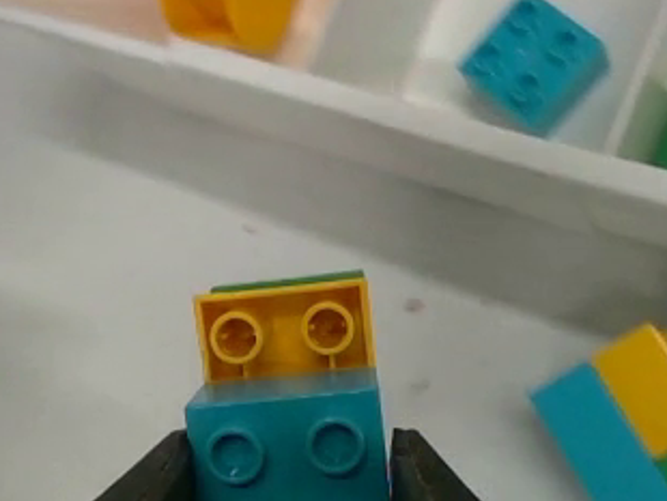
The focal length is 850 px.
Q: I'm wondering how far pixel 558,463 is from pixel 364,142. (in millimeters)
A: about 113 millimeters
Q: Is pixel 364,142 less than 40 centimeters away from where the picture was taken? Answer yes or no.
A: yes
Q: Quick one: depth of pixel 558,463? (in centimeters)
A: about 25.5 centimeters
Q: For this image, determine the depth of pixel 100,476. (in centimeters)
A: about 31.7 centimeters
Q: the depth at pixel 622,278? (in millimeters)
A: about 259 millimeters
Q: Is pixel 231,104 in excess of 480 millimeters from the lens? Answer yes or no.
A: no
